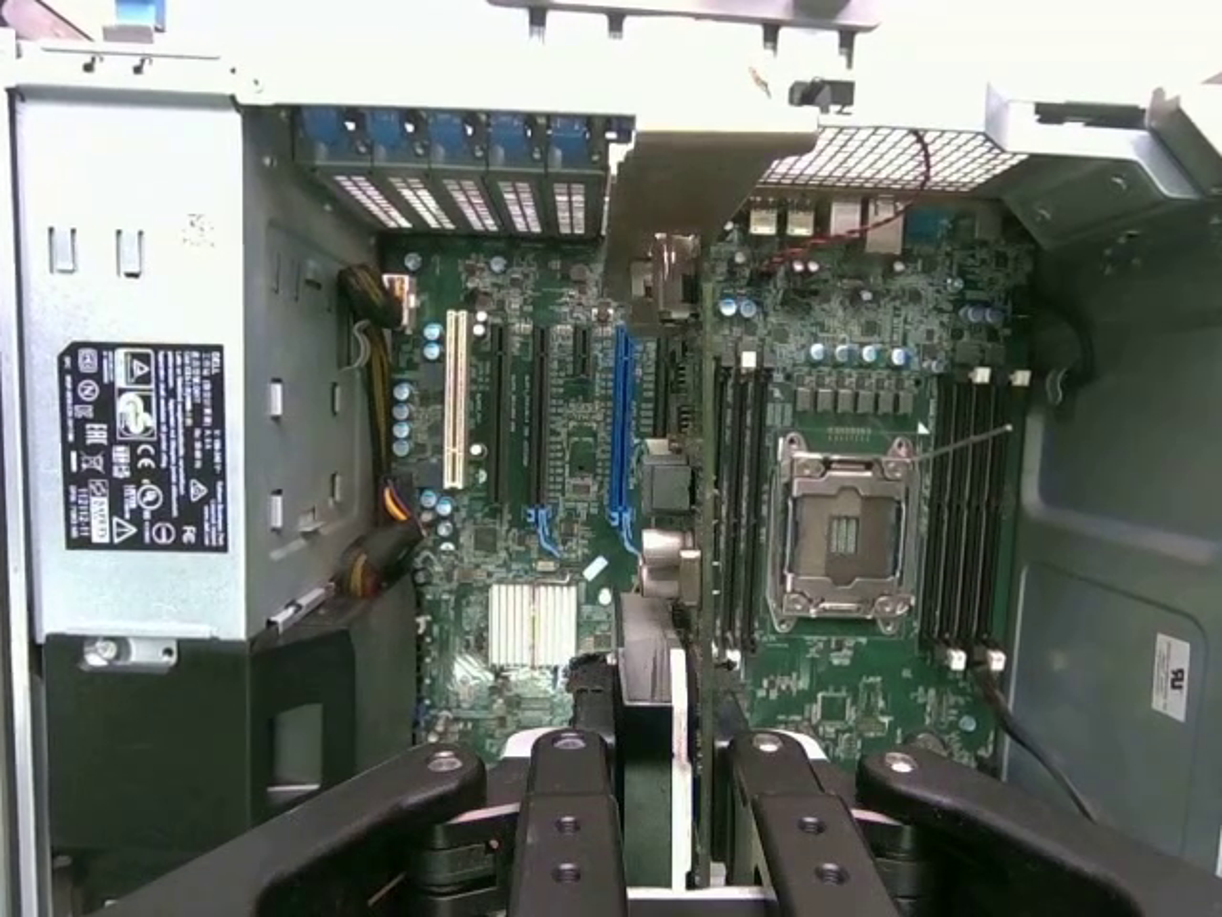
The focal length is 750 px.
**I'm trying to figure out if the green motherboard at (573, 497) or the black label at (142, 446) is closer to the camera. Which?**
the black label

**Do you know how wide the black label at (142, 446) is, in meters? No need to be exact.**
0.05 meters

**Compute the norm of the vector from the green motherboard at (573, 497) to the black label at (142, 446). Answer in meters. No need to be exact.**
0.20 meters

